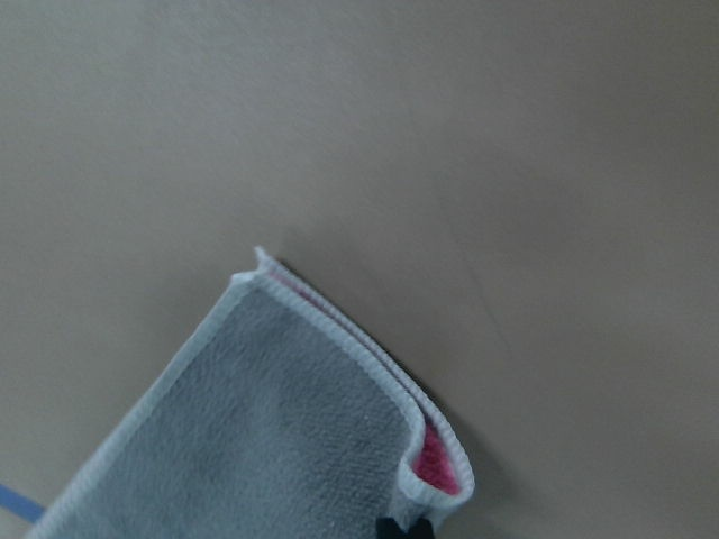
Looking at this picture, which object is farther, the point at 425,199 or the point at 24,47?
the point at 24,47

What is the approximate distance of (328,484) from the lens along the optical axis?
17.6 cm

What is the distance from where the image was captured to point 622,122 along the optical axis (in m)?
0.159

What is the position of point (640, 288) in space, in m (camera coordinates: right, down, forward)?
(0.088, 0.006, 0.162)

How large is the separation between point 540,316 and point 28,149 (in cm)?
20.6

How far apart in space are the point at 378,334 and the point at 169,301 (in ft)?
0.271

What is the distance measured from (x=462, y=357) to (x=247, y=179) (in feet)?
0.325

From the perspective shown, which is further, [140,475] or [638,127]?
[140,475]

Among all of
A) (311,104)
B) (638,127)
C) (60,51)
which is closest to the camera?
(638,127)

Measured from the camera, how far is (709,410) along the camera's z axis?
161 millimetres

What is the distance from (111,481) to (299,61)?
0.527 feet

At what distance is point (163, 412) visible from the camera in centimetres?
18.0

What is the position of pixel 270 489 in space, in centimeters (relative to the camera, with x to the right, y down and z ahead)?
(-3.1, 7.6, 17.8)

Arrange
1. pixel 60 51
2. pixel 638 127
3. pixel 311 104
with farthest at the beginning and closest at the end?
pixel 60 51, pixel 311 104, pixel 638 127

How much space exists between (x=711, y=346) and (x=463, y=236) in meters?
0.083

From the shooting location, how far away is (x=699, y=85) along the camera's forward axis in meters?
0.153

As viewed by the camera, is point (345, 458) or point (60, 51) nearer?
point (345, 458)

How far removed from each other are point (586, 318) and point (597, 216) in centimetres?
3.3

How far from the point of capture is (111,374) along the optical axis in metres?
0.209

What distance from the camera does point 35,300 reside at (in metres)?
0.214

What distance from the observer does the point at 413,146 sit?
0.174 meters

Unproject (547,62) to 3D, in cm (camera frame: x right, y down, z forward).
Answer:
(5.9, -6.4, 16.2)

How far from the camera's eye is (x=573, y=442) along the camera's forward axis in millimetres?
171
